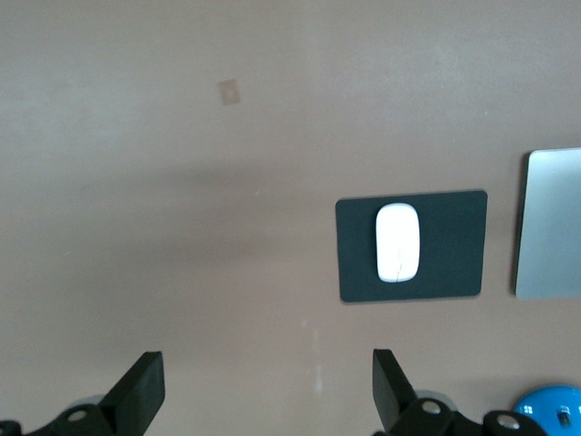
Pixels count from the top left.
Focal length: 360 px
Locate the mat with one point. (x=449, y=247)
